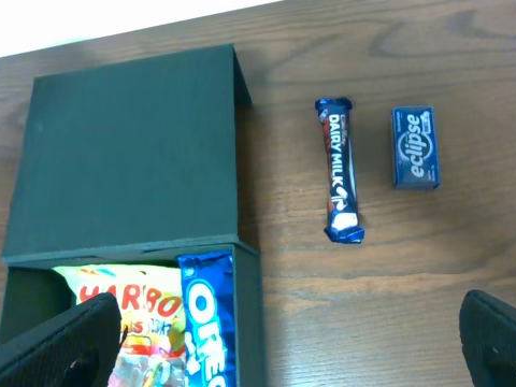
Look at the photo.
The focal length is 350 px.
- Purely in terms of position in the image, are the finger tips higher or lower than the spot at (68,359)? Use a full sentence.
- The finger tips are higher in the image.
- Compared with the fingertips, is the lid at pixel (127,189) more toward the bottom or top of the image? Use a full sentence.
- The lid at pixel (127,189) is nearer the top of the image than the fingertips.
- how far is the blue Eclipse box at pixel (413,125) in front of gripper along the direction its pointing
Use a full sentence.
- The axial distance from the jaws to the blue Eclipse box at pixel (413,125) is 252 millimetres.
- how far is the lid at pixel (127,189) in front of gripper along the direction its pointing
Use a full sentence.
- The axial distance from the jaws to the lid at pixel (127,189) is 187 millimetres.
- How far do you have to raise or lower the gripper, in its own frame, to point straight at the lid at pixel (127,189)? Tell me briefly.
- It's 46 millimetres down.
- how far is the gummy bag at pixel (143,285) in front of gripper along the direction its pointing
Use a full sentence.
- The axial distance from the jaws to the gummy bag at pixel (143,285) is 175 millimetres.
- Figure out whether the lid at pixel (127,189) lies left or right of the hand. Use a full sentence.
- From the hand's current position, the lid at pixel (127,189) is to the left.
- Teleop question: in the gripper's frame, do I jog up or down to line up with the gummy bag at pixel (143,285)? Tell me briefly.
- The gripper should go down.
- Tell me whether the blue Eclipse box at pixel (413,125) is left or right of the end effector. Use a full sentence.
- The blue Eclipse box at pixel (413,125) is positioned to the gripper's right.
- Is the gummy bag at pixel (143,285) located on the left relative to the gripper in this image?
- yes
